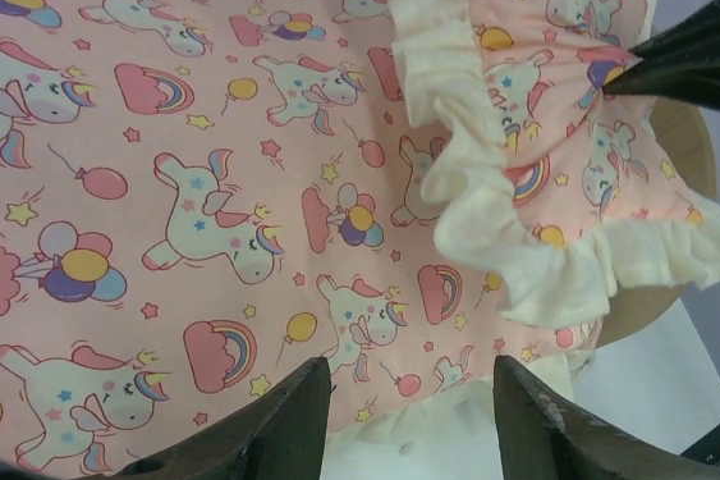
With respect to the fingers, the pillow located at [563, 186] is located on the right.
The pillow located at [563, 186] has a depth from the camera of 21.3 cm.
